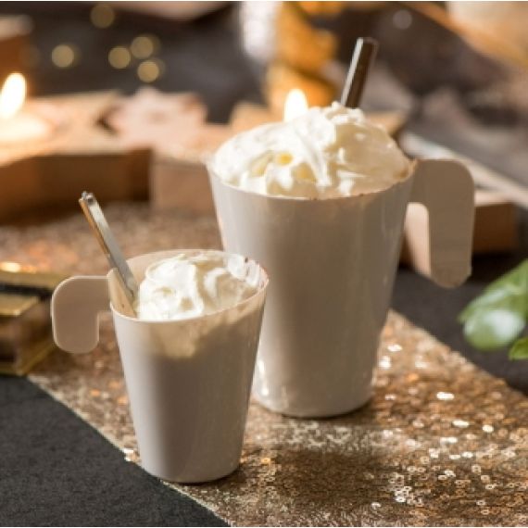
What's the distance to the mug base located at 313,408 from the camera position?

0.715 m.

Compute the depth of the large white plastic mug located at 338,279 in camera coordinates.

0.691 m.

From the large white plastic mug located at 338,279, how far is the mug handle located at 443,220?

0.055 m.

What depth does the camera see the mug handle located at 443,220 at?

0.718 m.

Okay, the point at 355,231 versus the point at 424,40: which one's closer to the camera?

The point at 355,231.

depth from camera for the swirl of whipped cream located at 313,157

0.677 m.

How long would a straight line from the mug base located at 313,408 to the swirl of whipped cream located at 313,157 be?

0.102 m.

the camera and the point at 169,321 less than 0.98 m apart?

Yes.

